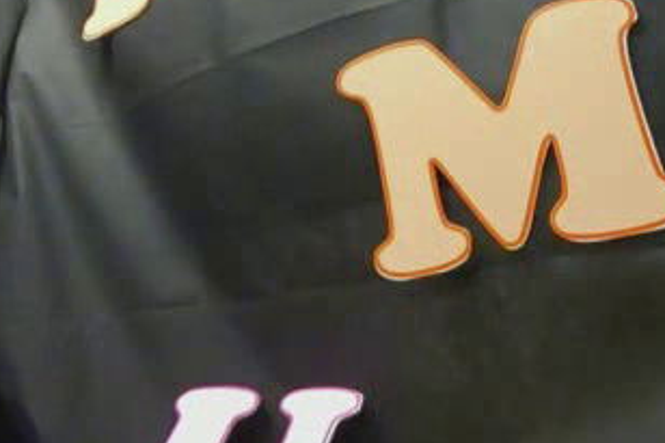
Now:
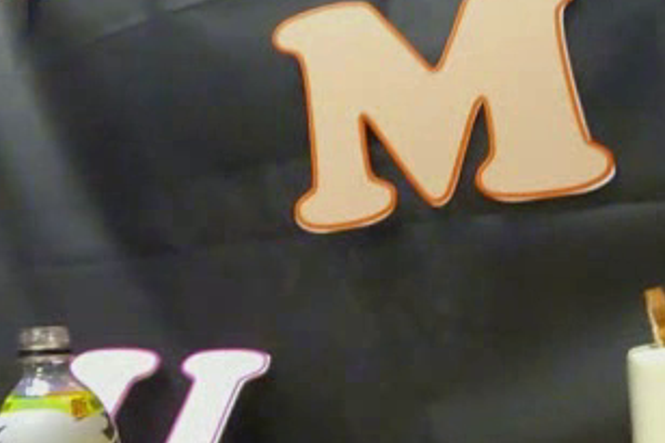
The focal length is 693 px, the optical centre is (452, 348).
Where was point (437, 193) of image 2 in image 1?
[511, 236]
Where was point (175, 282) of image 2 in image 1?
[269, 323]
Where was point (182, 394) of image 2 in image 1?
[280, 432]
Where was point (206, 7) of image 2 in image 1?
[270, 49]
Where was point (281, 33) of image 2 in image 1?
[344, 77]
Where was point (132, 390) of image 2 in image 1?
[234, 428]
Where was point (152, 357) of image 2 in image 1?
[252, 396]
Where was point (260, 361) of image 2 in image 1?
[353, 400]
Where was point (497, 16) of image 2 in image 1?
[558, 46]
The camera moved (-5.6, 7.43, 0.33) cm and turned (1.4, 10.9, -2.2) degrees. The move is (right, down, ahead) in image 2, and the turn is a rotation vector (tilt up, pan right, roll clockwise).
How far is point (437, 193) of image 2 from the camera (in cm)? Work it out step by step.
In image 1: (511, 236)
Lens distortion: too large to triangulate
Depth ≈ 80.4 cm
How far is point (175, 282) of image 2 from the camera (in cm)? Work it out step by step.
In image 1: (269, 323)
Lens distortion: too large to triangulate
Depth ≈ 87.4 cm
